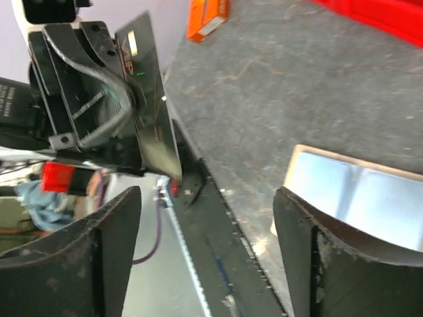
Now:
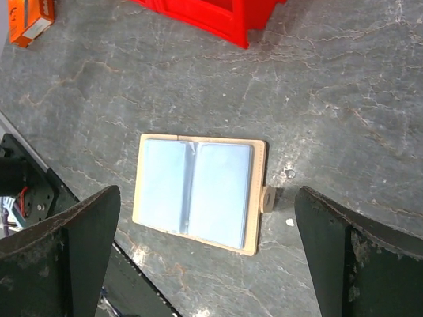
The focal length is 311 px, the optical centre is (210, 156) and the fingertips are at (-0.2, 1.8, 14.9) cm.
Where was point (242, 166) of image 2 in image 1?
[420, 209]
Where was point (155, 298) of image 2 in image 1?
out of view
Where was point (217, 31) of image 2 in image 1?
[416, 39]
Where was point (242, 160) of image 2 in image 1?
[422, 200]
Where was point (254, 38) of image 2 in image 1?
out of view
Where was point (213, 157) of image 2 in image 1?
[382, 189]
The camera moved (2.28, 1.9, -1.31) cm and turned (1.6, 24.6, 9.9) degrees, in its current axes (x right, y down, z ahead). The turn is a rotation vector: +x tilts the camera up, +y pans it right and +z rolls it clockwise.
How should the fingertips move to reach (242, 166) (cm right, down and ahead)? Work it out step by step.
Same point in image 1: (420, 209)
Lens distortion: small, but the point shifts too little to triangulate reliably
Estimated depth ≈ 28.2 cm
Right of the camera = (x - centre x) * depth / focal length = (242 - 210) * 28.2 / 311 = 2.9 cm
Down from the camera = (y - centre y) * depth / focal length = (166 - 156) * 28.2 / 311 = 0.9 cm
Offset = (right, down, depth) - fingertips = (2.9, 0.9, 28.2) - (-0.2, 1.8, 14.9) = (3.1, -0.9, 13.3) cm
Between the fingers? no
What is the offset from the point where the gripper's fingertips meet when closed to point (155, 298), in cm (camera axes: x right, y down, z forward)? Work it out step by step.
Same point in image 1: out of view, so can't triangulate
Estimated depth ≈ 33.8 cm
Right of the camera = (x - centre x) * depth / focal length = (155 - 210) * 33.8 / 311 = -6.0 cm
Down from the camera = (y - centre y) * depth / focal length = (298 - 156) * 33.8 / 311 = 15.4 cm
Offset = (right, down, depth) - fingertips = (-6.0, 15.4, 33.8) - (-0.2, 1.8, 14.9) = (-5.8, 13.6, 18.9) cm
Between the fingers? no
